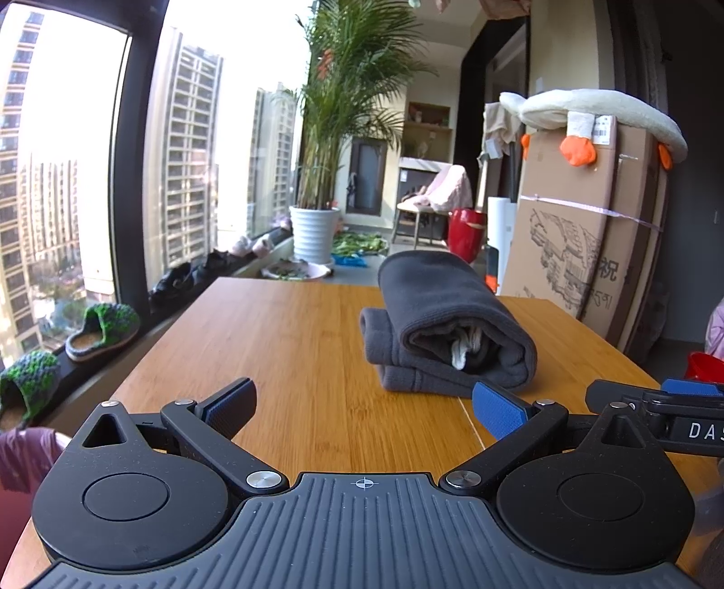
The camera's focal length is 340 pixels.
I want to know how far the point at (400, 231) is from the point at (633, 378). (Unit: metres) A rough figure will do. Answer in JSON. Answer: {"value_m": 3.46}
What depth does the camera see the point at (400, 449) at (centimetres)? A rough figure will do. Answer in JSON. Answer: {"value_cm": 20}
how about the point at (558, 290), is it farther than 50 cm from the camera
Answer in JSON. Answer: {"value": true}
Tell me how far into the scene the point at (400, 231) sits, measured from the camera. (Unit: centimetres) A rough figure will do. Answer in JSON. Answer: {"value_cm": 365}
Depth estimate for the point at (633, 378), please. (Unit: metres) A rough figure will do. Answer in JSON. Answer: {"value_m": 0.28}
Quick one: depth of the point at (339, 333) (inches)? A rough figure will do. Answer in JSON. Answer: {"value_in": 14}
